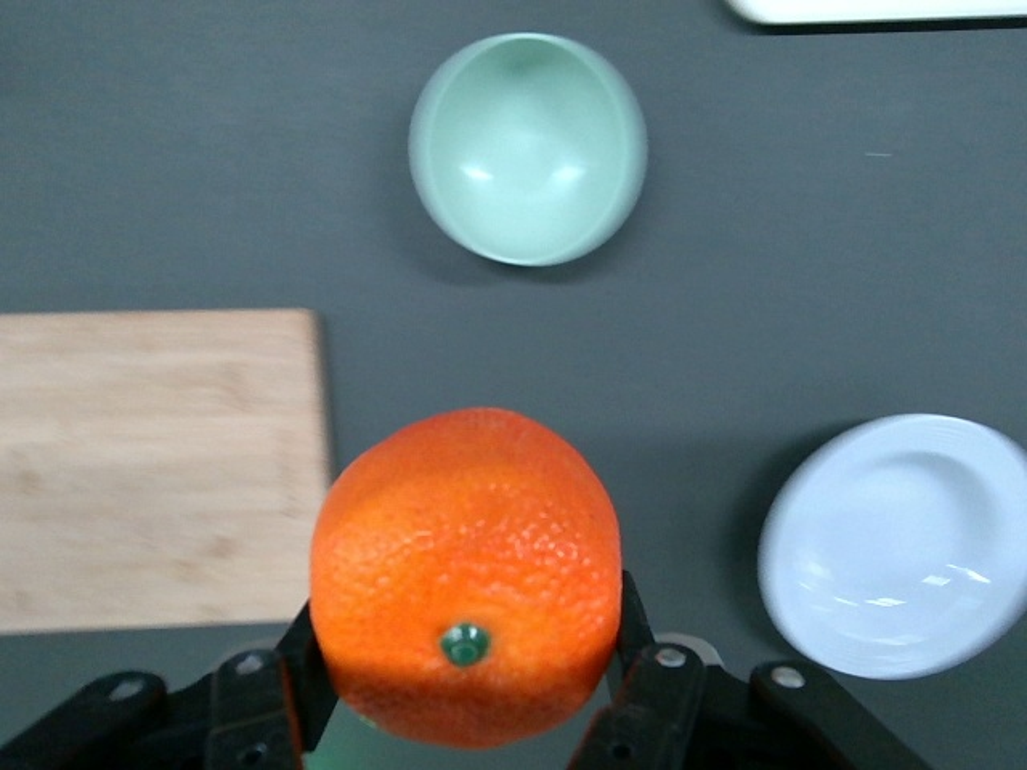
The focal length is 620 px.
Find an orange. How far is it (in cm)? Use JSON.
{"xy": [466, 552], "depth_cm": 11.3}
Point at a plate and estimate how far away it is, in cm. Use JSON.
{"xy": [893, 541], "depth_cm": 49.4}
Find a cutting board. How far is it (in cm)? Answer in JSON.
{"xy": [166, 466], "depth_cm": 44.8}
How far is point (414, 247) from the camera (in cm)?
43.9
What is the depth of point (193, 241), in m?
0.429
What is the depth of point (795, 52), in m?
0.425
